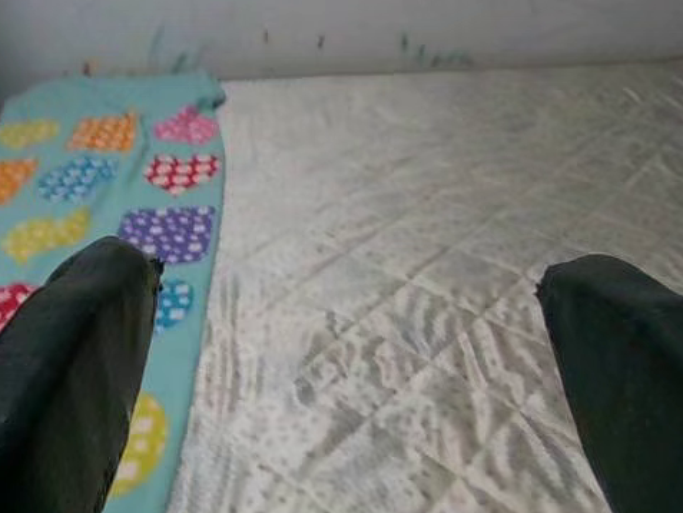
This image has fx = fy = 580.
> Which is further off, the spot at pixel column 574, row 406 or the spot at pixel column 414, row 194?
The spot at pixel column 414, row 194.
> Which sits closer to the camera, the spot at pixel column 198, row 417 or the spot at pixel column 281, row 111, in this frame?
The spot at pixel column 198, row 417.
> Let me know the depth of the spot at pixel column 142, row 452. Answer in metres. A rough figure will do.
0.51 meters.
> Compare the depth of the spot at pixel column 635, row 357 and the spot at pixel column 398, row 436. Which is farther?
The spot at pixel column 398, row 436.
